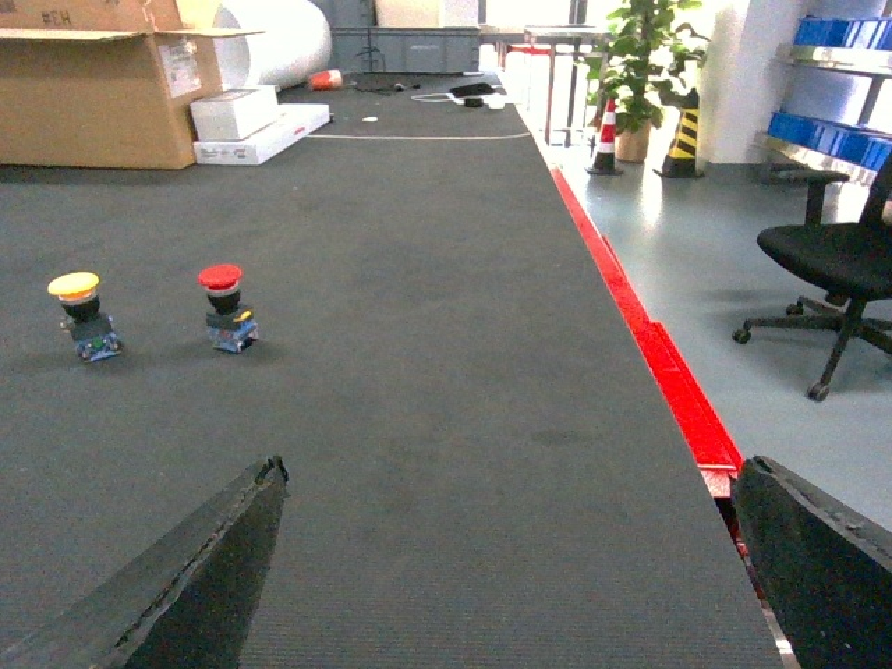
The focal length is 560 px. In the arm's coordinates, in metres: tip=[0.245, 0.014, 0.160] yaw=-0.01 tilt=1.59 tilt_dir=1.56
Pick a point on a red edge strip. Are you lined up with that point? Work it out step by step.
Red edge strip: at (717, 456)
Going straight down, the gripper lands: below the image
Gap right in the image ~ 0.185 m
Gap up in the image ~ 0.256 m
Image right, in the arm's axes = (cos(yaw), sin(yaw)) = (cos(-0.01), sin(-0.01)) = (1.000, -0.010)
Image up, in the arm's axes = (-sin(yaw), cos(yaw)) = (0.010, 1.000)
Move = gap right * image right + gap up * image up = 0.185 * (1.000, -0.010) + 0.256 * (0.010, 1.000) = (0.188, 0.254) m
New position = tip + move = (0.245, 0.014) + (0.188, 0.254) = (0.433, 0.268) m
Distance to move = sqrt(0.188**2 + 0.254**2) = 0.316 m
Lined up (within 0.02 m)? 0.316 >= 0.02, so no
